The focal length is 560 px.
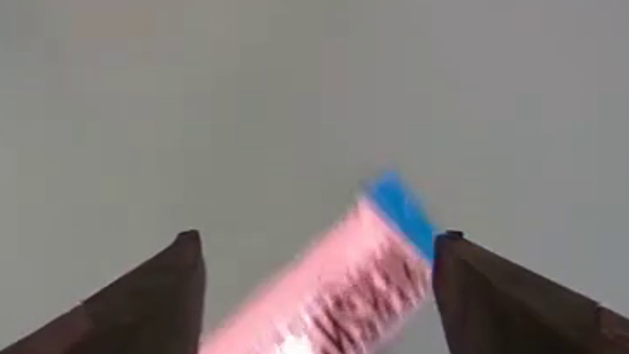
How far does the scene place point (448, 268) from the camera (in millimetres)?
102

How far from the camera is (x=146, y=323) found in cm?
7.1

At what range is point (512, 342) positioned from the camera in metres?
0.081

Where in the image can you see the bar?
(317, 337)

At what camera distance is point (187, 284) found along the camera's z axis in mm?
89

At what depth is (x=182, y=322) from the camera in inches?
3.41

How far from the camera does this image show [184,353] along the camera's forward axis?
89 mm

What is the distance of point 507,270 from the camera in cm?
9.0

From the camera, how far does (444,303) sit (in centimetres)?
10.4
